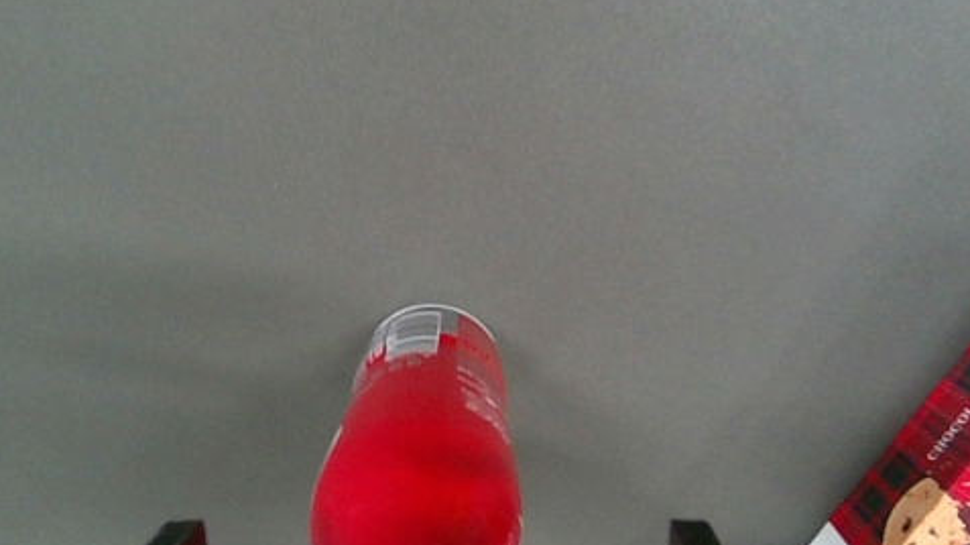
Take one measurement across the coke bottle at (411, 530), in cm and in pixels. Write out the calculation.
True size ≈ 4.8 cm
Edges: (311, 528), (520, 533)
Size in pixels = sqrt((520 - 311)^2 + (533 - 528)^2) = 209 px
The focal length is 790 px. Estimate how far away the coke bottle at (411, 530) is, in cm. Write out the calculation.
Distance from the camera = focal length * true size / size in pixels = 790 * 4.8 / 209 = 18.1 cm
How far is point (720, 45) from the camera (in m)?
0.27
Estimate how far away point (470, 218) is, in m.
0.28
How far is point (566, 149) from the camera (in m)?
0.28
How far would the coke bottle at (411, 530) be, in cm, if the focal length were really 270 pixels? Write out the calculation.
Distance from the camera = focal length * true size / size in pixels = 270 * 4.8 / 209 = 6.2 cm
